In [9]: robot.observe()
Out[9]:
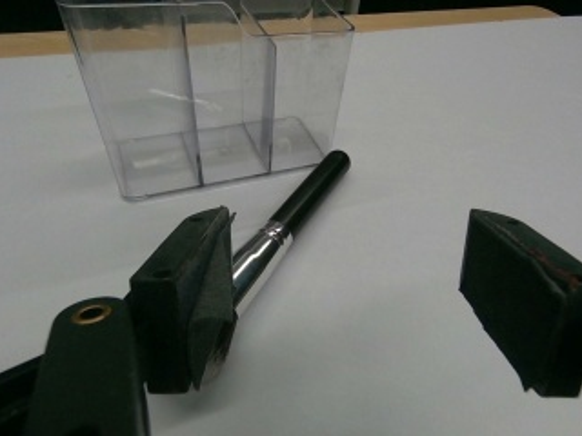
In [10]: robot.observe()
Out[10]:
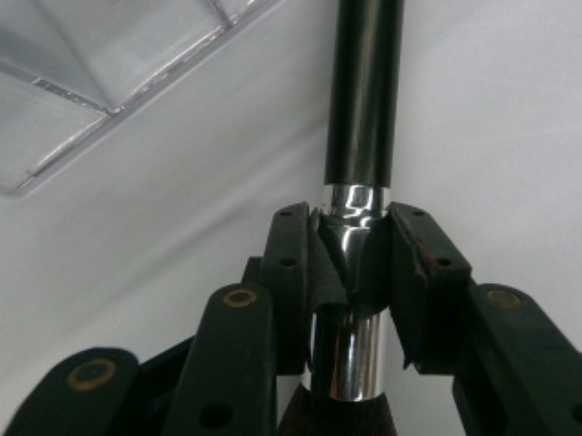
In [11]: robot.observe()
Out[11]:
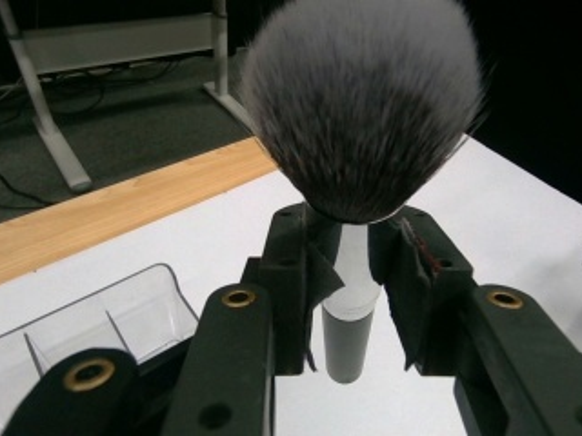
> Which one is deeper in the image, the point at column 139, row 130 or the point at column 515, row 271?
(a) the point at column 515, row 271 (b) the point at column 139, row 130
(b) the point at column 139, row 130
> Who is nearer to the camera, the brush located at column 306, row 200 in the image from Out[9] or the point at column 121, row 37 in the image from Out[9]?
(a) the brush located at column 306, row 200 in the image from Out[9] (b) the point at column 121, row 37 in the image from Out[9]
(b) the point at column 121, row 37 in the image from Out[9]
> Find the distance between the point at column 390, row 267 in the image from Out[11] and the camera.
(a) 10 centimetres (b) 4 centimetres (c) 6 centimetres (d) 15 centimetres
(a) 10 centimetres
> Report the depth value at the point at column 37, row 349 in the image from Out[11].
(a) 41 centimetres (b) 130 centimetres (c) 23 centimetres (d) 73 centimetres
(c) 23 centimetres
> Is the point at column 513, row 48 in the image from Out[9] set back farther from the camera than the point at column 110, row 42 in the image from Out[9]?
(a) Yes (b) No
(a) Yes
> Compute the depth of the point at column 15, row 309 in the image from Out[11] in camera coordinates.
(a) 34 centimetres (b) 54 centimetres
(a) 34 centimetres
